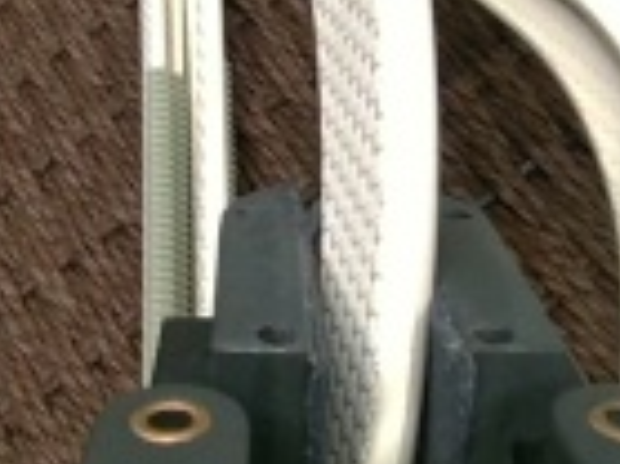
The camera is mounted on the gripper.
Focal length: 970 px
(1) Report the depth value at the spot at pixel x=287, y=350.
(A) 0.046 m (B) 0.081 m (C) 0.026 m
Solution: (B) 0.081 m
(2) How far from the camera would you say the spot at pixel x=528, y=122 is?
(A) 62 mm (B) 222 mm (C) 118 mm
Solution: (B) 222 mm
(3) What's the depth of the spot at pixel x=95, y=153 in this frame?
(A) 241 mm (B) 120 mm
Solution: (A) 241 mm
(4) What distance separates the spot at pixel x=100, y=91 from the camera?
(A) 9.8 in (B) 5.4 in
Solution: (A) 9.8 in
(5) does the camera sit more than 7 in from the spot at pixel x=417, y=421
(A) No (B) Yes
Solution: (A) No
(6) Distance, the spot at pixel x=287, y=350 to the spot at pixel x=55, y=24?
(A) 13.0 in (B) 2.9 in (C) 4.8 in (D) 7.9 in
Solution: (D) 7.9 in
